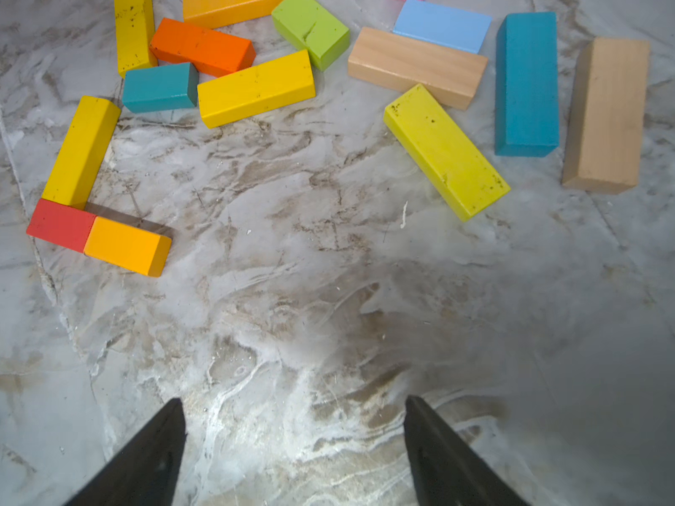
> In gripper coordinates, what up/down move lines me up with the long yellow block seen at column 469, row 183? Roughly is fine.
up: 44 mm
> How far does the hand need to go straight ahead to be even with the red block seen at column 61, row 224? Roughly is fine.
147 mm
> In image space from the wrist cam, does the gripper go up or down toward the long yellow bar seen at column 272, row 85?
up
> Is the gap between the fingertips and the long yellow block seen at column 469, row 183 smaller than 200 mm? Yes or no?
yes
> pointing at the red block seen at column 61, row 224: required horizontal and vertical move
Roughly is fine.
left: 188 mm, up: 5 mm
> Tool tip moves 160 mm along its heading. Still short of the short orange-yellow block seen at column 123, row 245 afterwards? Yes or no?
no
